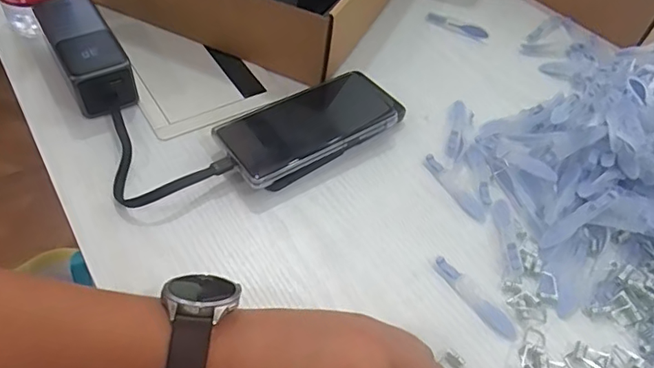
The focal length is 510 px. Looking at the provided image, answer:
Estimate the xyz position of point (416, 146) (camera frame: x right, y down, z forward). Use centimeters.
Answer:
(8.3, -3.5, 47.8)

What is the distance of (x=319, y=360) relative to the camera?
0.278m

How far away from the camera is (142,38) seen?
1.745 feet

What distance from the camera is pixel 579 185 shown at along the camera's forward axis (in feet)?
1.458

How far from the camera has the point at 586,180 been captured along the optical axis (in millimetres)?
447

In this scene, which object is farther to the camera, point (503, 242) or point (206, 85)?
point (206, 85)

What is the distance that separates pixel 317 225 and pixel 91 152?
0.203 m

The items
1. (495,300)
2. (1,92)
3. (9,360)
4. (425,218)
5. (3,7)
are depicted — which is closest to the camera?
(9,360)

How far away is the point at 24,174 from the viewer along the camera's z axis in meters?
1.215

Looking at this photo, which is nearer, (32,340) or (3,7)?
(32,340)

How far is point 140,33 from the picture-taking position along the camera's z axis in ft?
1.750

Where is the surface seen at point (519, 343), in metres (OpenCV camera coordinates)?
(0.137, 0.114, 0.366)

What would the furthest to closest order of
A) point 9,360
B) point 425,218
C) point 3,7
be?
point 3,7 > point 425,218 > point 9,360

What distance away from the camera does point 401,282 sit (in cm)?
38.7

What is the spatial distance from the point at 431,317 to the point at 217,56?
33.4 centimetres

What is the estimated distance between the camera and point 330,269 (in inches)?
15.38

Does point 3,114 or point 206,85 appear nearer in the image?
point 206,85

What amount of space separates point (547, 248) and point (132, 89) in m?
0.381

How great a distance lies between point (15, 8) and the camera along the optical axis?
19.17 inches

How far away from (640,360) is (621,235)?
0.357ft

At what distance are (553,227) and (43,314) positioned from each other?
1.210ft

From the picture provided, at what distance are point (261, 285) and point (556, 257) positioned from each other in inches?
9.26

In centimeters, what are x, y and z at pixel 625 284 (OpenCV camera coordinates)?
(22.8, 7.7, 39.5)
